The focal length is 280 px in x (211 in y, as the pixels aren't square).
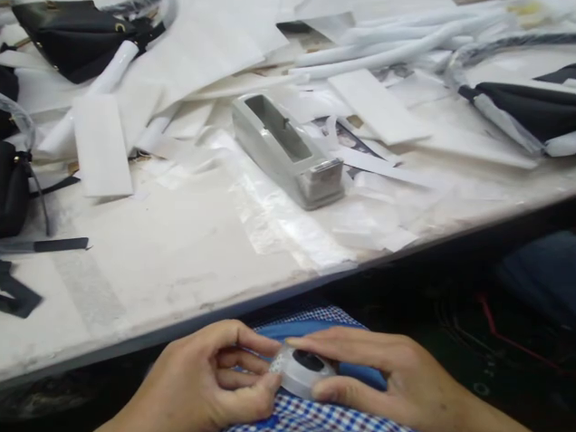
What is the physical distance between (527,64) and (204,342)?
0.737 m

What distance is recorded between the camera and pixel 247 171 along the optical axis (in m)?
0.422

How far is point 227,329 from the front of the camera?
22.3 cm

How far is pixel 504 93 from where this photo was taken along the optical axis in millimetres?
427

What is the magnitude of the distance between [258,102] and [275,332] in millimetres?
420

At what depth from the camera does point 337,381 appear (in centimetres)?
21.0

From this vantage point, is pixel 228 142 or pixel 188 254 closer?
pixel 188 254

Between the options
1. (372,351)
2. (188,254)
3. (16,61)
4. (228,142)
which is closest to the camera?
(372,351)

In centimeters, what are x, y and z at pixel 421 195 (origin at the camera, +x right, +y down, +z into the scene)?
(17.6, -3.7, 40.8)

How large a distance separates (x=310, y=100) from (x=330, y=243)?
0.313 metres

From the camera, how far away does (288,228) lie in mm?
377

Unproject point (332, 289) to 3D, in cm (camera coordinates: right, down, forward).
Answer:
(14.1, 32.3, 98.3)

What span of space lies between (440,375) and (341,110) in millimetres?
445

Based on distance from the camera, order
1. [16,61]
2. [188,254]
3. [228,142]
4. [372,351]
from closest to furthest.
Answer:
[372,351] < [188,254] < [228,142] < [16,61]

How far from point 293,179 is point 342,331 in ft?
0.753

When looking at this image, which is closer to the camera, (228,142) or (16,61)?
(228,142)

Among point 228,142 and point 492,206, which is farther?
point 228,142

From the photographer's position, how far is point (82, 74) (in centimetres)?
46.3

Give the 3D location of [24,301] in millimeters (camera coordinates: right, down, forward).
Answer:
(-347, 149, 330)

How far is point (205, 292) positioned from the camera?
34.0 centimetres

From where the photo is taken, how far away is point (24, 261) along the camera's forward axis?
361 mm

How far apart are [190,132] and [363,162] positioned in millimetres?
280

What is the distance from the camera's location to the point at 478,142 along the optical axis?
0.447 meters
